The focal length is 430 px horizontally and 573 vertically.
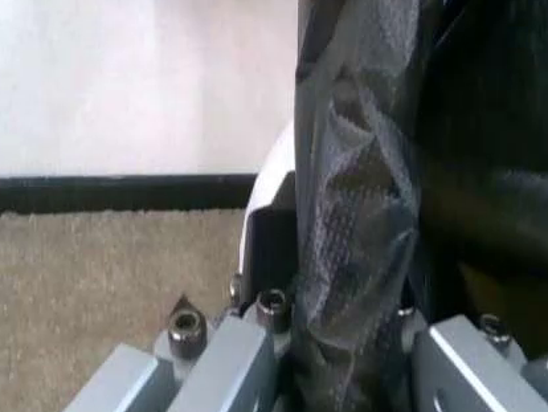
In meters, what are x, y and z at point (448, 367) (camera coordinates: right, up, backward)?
(0.032, -0.022, -0.079)

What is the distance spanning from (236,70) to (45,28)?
205 millimetres

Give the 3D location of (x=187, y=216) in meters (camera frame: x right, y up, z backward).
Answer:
(-0.127, -0.012, -0.633)

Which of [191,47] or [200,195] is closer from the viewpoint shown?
[191,47]

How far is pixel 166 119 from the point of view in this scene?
535 mm

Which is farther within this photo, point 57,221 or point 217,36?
point 57,221

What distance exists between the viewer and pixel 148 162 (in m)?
0.571

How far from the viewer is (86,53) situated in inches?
17.88

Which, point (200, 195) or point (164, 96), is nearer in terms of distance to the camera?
point (164, 96)

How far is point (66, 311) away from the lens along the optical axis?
524mm

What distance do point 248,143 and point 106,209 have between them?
211 millimetres

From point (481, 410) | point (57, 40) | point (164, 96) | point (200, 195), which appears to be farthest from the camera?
point (200, 195)

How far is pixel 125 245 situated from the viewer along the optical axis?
0.586 meters

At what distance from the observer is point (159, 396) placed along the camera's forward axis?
0.266 feet

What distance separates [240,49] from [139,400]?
1.475 feet

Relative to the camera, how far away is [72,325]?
51.9 cm

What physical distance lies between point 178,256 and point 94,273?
10.9 centimetres

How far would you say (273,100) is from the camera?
553 mm

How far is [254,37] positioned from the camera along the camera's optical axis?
0.491 m

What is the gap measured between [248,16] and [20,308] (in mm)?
374

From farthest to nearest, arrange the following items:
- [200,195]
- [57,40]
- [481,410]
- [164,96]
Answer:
[200,195]
[164,96]
[57,40]
[481,410]

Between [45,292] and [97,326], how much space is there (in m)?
0.073

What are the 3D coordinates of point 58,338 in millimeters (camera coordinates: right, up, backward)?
(-255, -118, -508)
